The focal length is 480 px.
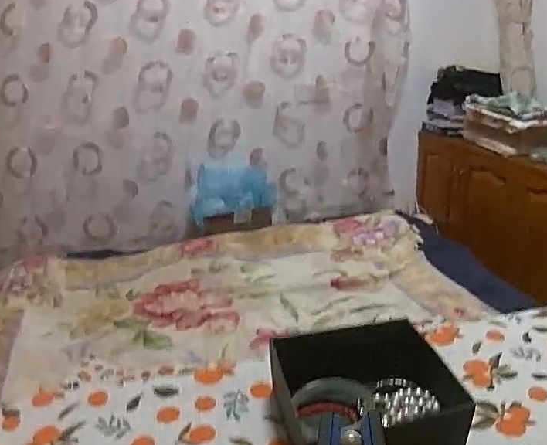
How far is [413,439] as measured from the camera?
0.293 m

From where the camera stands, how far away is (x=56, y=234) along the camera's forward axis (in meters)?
2.064

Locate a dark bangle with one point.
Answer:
(321,391)

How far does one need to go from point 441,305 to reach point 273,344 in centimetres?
82.2

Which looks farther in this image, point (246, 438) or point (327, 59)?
point (327, 59)

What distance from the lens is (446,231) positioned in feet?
7.407

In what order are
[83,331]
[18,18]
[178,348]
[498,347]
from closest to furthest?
[498,347]
[178,348]
[83,331]
[18,18]

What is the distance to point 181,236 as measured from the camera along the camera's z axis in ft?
7.365

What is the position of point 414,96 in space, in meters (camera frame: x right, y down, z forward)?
(0.699, -0.667, 2.326)

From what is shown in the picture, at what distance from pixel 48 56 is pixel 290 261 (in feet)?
4.713

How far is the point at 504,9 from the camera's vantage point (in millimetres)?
1958

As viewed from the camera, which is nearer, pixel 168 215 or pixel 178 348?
pixel 178 348

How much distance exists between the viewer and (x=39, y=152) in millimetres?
1948

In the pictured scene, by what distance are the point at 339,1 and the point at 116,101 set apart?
1105mm

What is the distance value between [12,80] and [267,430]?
6.703 ft

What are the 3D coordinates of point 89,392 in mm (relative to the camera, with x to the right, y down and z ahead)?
(-183, 153, 413)

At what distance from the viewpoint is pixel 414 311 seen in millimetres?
1071

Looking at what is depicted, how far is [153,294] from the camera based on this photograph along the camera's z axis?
4.124 feet
